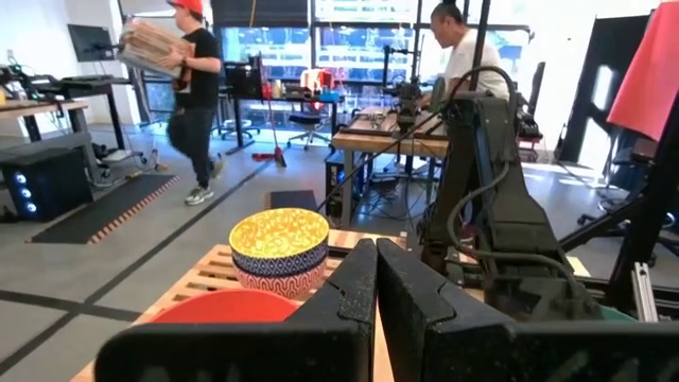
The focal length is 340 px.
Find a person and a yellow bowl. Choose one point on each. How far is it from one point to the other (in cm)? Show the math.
Person: at (187, 96), depth: about 262.8 cm
Yellow bowl: at (278, 243), depth: about 45.3 cm
Offset in the image plane: about 138.4 cm
Depth offset = 262.8 - 45.3 = 217.5 cm
Straight-line distance = sqrt(offset in the image plane^2 + depth offset^2) = sqrt(138.4^2 + 217.5^2) = 257.8 cm
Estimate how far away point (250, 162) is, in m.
4.125
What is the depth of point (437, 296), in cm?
6.7
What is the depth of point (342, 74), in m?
4.652
